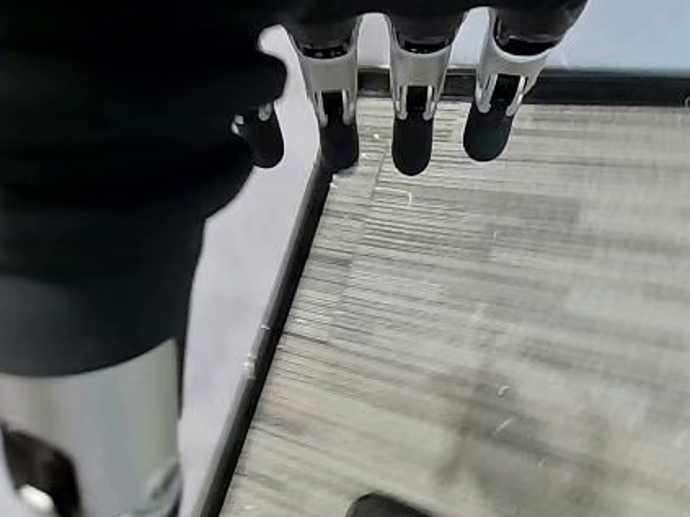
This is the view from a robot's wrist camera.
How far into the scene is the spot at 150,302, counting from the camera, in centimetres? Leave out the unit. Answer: 7.5
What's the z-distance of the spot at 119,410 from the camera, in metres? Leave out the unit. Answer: 0.087
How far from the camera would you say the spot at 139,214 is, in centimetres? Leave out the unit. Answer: 6.3
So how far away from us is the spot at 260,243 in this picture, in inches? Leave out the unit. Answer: 23.1
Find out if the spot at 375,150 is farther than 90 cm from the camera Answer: No
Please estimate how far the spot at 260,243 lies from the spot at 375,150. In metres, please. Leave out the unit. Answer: 0.205
